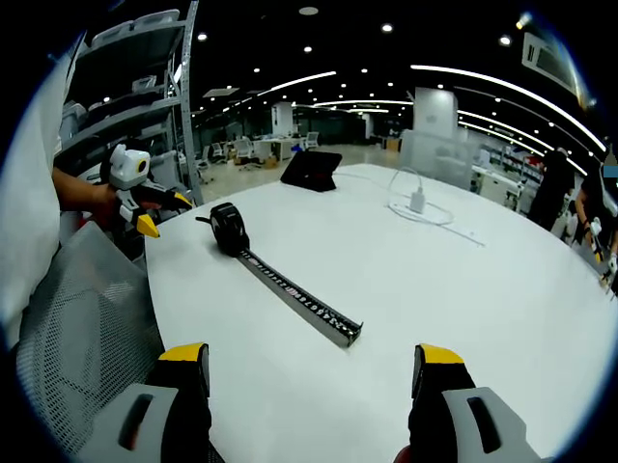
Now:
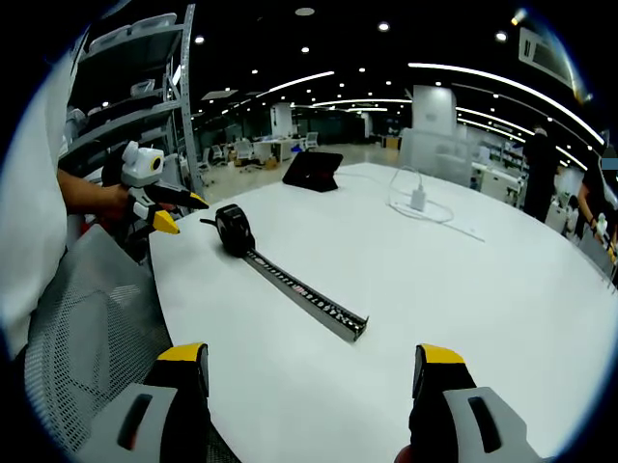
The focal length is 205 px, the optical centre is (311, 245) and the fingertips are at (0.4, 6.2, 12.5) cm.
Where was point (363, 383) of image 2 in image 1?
[356, 389]
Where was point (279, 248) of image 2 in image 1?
[274, 248]
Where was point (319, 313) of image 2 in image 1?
[312, 317]
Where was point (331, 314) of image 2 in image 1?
[325, 319]
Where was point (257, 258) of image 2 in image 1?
[251, 259]
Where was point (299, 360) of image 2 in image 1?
[291, 364]
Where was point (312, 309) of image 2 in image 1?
[305, 312]
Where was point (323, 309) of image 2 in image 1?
[316, 312]
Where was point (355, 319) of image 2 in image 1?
[350, 324]
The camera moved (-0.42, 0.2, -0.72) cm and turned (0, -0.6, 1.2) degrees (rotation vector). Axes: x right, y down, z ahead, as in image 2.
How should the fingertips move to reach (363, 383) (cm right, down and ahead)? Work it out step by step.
In image 1: (356, 389)
Lens distortion: too large to triangulate
Estimated depth: about 16.2 cm
Right of the camera: about 5.0 cm
Down from the camera: about 13.5 cm
Offset = (right, down, depth) - fingertips = (5.0, 13.5, 16.2) - (0.4, 6.2, 12.5) = (4.6, 7.3, 3.7) cm
Between the fingers? no
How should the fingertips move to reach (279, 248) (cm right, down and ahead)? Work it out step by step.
In image 1: (274, 248)
Lens distortion: small
With the camera's turn undone = (274, 248) rotated by (0, 0.6, -1.2) degrees = (276, 249)
Disparity in x = 276 - 279 = -3 px, too small to triangulate
Estimated depth: about 36.8 cm
Right of the camera: about -5.9 cm
Down from the camera: about 0.5 cm
Offset = (right, down, depth) - fingertips = (-5.9, 0.5, 36.8) - (0.4, 6.2, 12.5) = (-6.3, -5.7, 24.3) cm
Between the fingers? no
